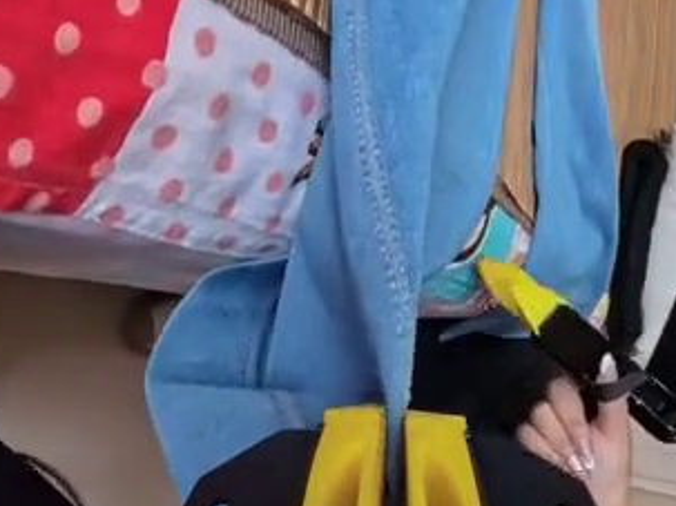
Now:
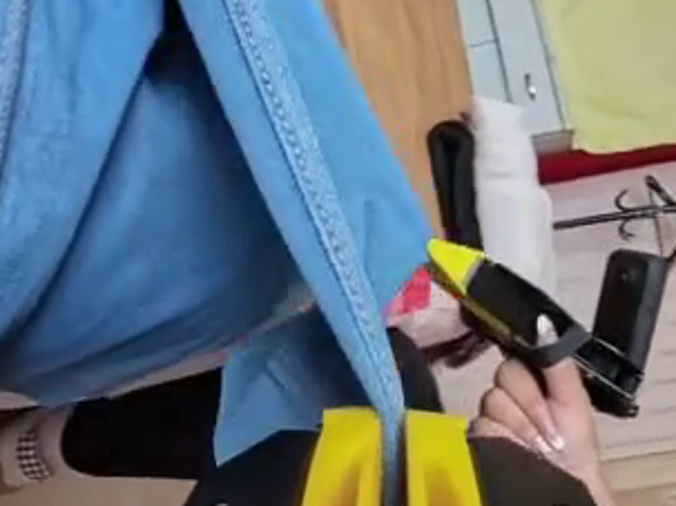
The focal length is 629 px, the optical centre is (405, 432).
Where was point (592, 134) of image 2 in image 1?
out of view
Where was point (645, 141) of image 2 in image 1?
out of view
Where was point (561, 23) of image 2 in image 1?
out of view
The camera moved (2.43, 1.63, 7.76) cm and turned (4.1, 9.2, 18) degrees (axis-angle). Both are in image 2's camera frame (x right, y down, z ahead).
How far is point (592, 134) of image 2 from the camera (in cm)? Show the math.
In image 1: out of view, so can't triangulate
Depth ≈ 273.9 cm
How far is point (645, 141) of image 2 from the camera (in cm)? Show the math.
In image 1: out of view, so can't triangulate
Depth ≈ 268.9 cm
